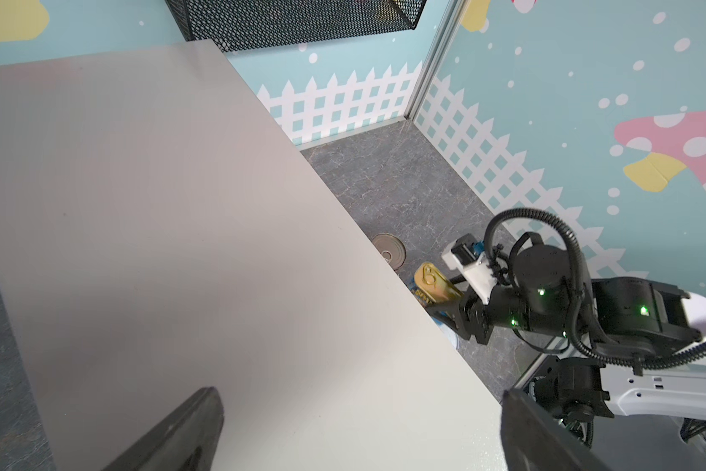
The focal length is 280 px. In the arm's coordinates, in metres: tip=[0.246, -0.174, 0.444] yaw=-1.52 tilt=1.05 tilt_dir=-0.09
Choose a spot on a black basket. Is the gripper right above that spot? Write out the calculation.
Black basket: at (241, 23)
Where the gripper would land: (321, 420)
Gap right in the picture ~ -0.117 m
Gap up in the picture ~ 0.374 m
Picture right, in the arm's axes = (cos(yaw), sin(yaw)) = (cos(-1.52), sin(-1.52)) = (0.051, -0.999)
Picture up, in the arm's axes = (-sin(yaw), cos(yaw)) = (0.999, 0.051)
Move = gap right * picture right + gap up * picture up = -0.117 * (0.051, -0.999) + 0.374 * (0.999, 0.051) = (0.368, 0.136) m
Target = tip + move = (0.246, -0.174) + (0.368, 0.136) = (0.614, -0.038) m
Length of the move = sqrt(0.368**2 + 0.136**2) = 0.392 m
Lined up (within 0.02 m)? 0.392 >= 0.02, so no
